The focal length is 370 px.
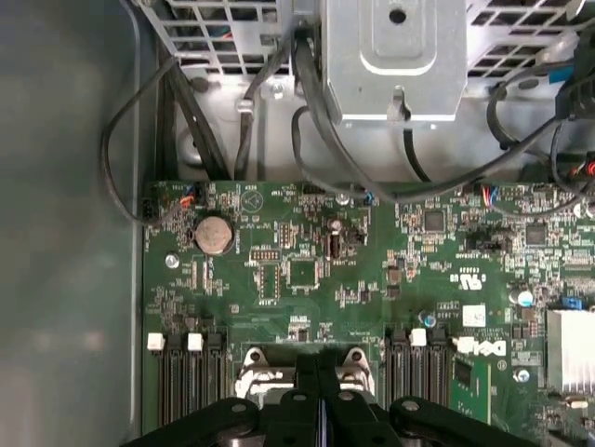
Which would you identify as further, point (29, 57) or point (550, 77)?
point (550, 77)

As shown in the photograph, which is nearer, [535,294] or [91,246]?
[91,246]

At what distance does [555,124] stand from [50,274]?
0.781 feet

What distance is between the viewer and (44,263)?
0.126 metres

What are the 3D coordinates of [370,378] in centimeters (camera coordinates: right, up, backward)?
(4.1, -8.2, -20.0)

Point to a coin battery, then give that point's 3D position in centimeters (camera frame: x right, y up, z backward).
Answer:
(213, 235), at (-4.4, -0.4, -19.9)

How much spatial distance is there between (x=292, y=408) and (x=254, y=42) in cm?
15.9

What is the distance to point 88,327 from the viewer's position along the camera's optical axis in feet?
0.508

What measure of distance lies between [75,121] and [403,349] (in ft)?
0.620

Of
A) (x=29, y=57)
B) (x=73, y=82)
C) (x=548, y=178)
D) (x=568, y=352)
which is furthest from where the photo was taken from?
(x=548, y=178)

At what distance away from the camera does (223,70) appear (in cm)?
20.7

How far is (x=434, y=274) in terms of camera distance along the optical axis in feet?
0.676

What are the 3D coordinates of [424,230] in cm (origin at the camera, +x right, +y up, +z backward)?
(7.2, -0.2, -20.7)

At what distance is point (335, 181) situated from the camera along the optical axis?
21.4 cm

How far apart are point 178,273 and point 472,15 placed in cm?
18.8

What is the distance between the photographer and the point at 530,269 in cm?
20.7

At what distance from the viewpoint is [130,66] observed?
192 mm

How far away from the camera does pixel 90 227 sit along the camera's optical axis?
15.6cm
